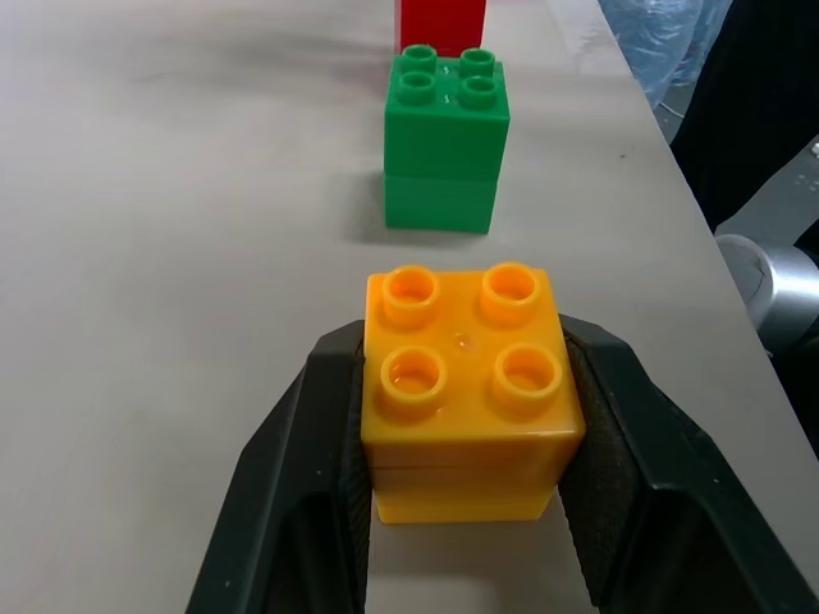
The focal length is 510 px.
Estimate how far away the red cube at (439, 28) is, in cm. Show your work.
Physical size ≈ 3.0 cm
Opposite edges: (399, 28), (483, 28)
Apparent size = 483 - 399 = 84 px
Distance = focal length × physical size / apparent size = 510 × 3.0 / 84 = 18.2 cm
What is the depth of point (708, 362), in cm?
12.0
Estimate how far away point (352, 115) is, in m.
0.189
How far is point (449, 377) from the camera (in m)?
0.076
